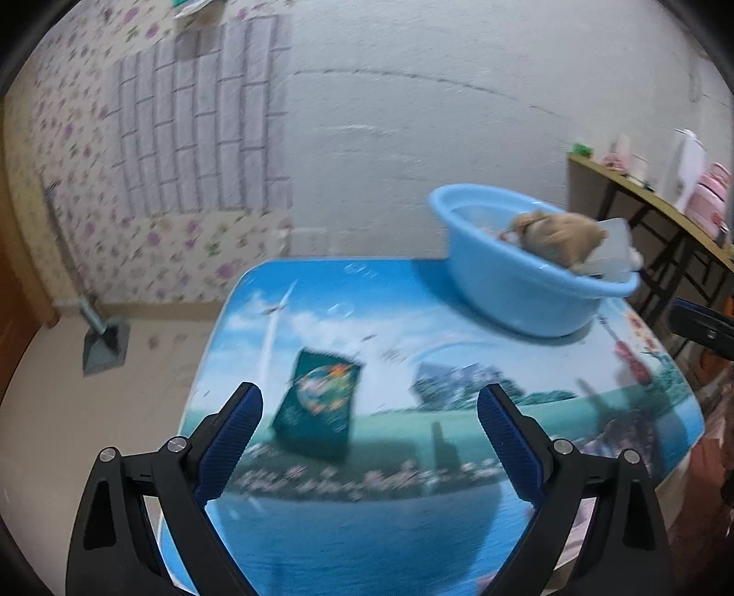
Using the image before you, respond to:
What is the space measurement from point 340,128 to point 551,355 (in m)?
0.697

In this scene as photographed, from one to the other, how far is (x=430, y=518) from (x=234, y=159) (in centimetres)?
85.2

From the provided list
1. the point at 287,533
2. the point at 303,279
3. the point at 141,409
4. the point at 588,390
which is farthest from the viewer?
the point at 141,409

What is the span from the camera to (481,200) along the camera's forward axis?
1.134 feet

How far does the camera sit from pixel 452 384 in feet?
0.678

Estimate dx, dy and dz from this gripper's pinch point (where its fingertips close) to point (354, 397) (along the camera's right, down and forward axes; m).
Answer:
(-0.010, 0.030, 0.062)

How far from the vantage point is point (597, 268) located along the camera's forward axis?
0.600 ft

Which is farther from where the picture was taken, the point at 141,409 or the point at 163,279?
the point at 163,279

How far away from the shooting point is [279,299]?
0.279 m

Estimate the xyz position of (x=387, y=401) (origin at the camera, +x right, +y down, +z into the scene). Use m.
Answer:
(0.014, 0.068, 0.193)

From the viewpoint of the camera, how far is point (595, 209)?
0.791m

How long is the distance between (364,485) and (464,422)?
8.3cm

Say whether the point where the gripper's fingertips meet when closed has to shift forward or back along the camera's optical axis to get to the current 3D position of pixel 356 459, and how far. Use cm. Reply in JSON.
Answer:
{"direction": "forward", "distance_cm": 2.6}

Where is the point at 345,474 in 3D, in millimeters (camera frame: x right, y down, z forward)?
(-14, 101, 148)

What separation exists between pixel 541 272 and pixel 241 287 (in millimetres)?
291

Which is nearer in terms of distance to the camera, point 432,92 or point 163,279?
point 432,92

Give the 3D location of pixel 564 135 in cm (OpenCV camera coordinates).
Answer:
(63.6, -55.7, 62.3)

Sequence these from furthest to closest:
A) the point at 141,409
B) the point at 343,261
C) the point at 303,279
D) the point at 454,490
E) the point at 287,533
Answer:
the point at 141,409, the point at 343,261, the point at 303,279, the point at 454,490, the point at 287,533

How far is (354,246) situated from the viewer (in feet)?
2.842

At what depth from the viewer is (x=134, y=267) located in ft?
2.658

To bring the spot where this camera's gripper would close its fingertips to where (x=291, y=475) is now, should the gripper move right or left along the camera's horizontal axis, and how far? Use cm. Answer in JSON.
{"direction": "left", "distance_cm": 4.7}

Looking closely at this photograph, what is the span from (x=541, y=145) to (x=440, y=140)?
350 millimetres

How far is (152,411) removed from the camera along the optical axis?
2.207ft

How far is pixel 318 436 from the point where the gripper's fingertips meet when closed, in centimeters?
6.9

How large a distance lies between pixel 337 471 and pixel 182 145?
0.883 metres

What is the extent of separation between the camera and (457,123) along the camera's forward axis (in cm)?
62.8

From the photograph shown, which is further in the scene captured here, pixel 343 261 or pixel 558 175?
pixel 558 175
